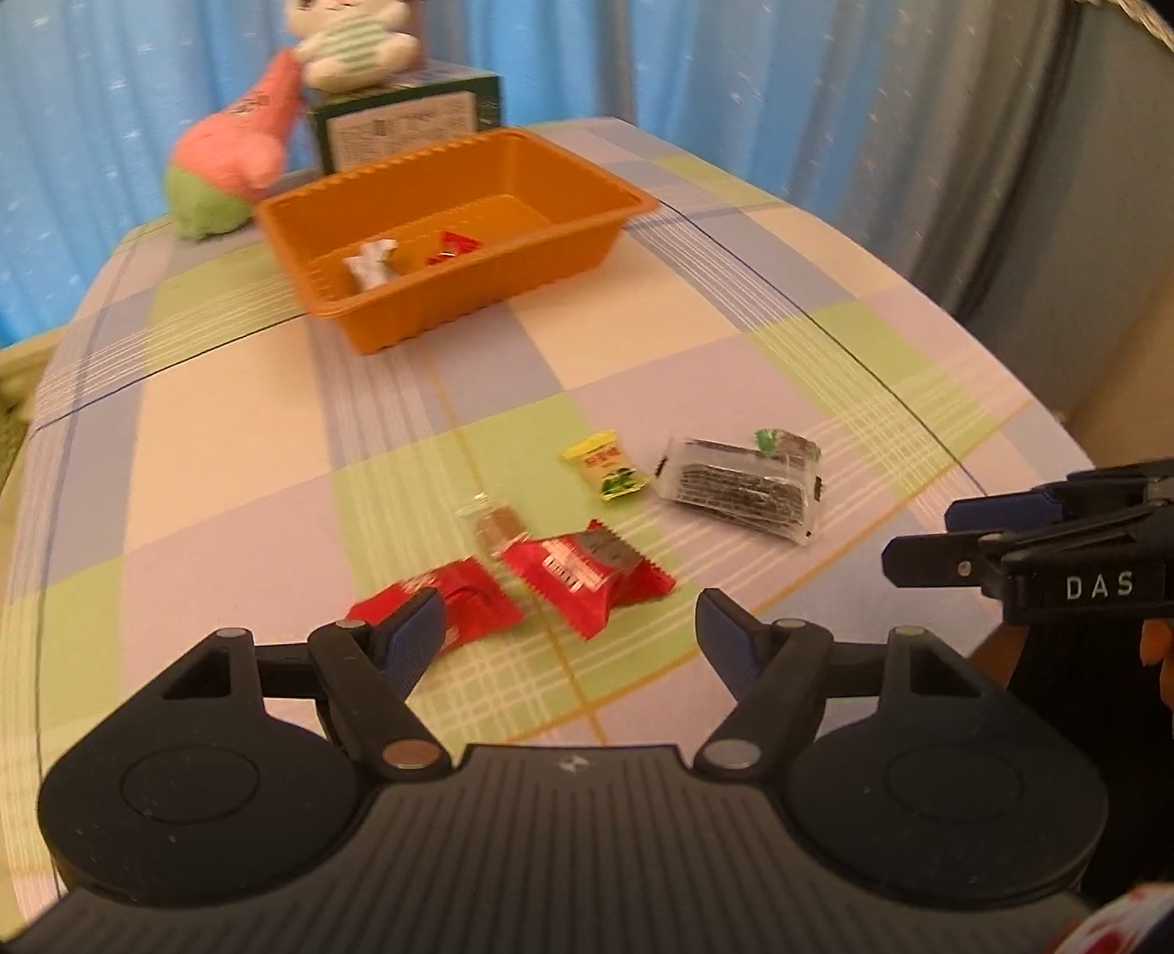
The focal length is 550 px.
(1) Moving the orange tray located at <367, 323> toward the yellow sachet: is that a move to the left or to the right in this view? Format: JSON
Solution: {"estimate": "right"}
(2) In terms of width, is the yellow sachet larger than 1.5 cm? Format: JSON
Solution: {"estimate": true}
